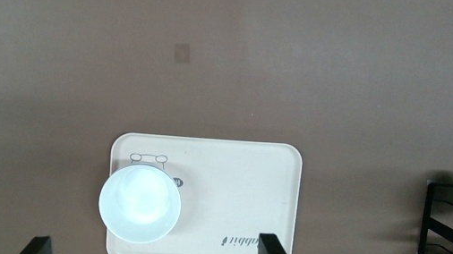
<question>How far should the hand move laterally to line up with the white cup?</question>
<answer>53 millimeters left.</answer>
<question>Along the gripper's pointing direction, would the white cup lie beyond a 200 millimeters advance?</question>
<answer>Yes.</answer>
